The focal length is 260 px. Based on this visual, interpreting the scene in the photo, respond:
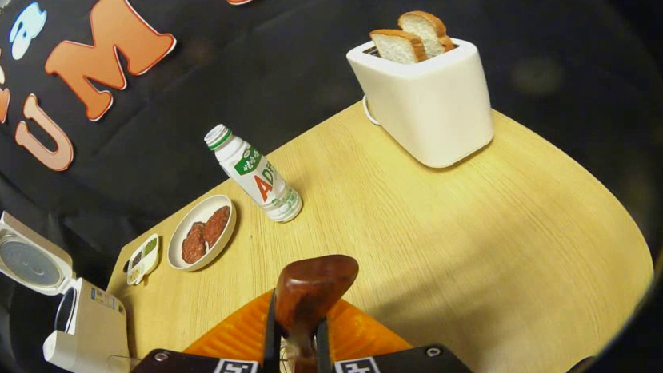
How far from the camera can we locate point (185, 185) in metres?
0.71

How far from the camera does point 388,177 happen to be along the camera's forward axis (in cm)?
37.0

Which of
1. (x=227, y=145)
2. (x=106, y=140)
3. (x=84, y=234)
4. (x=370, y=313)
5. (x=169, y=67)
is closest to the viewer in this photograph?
(x=370, y=313)

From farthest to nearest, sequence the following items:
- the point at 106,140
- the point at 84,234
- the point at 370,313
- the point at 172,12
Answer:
the point at 84,234, the point at 106,140, the point at 172,12, the point at 370,313

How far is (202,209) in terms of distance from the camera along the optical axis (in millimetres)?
545

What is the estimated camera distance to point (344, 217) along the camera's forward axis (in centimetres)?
35.6

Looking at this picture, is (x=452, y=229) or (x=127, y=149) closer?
(x=452, y=229)

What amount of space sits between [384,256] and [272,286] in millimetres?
159

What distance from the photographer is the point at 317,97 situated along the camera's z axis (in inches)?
23.53

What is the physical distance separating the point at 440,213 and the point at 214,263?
0.38 m

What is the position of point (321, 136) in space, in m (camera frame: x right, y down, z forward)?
(-0.021, -0.123, 0.555)

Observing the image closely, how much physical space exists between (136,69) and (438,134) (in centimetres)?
66.8

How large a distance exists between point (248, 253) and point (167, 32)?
58.0 centimetres

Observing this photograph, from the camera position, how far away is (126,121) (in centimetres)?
52.0

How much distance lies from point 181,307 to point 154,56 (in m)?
0.63

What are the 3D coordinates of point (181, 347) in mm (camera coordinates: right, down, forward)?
(-231, 308, 288)

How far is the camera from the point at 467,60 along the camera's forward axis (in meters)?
0.21

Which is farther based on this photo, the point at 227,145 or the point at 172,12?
the point at 172,12

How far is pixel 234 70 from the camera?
20.10 inches

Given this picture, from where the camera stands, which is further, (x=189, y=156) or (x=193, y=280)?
(x=189, y=156)

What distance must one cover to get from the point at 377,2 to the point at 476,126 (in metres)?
0.45

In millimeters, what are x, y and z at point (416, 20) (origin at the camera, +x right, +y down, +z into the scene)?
(109, -216, 228)

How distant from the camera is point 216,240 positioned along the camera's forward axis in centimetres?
43.6
